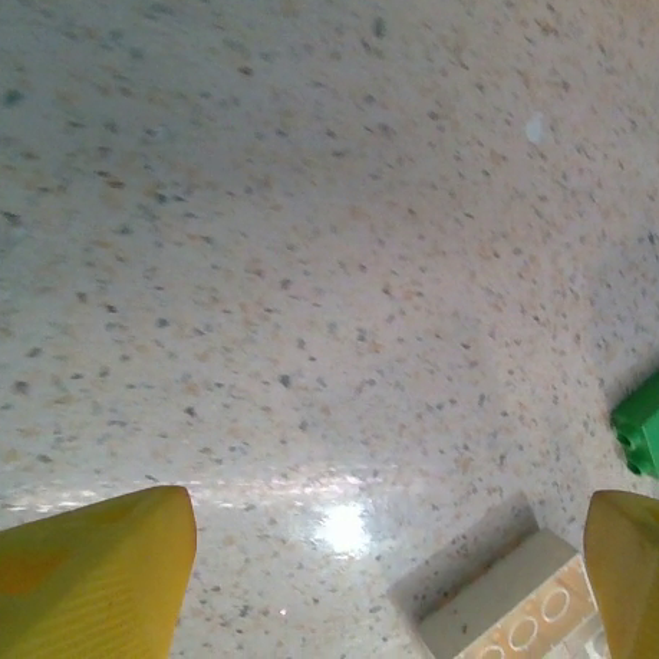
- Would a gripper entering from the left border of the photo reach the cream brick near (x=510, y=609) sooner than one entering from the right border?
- no
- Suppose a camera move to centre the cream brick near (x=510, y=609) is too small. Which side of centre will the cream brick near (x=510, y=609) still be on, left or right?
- right
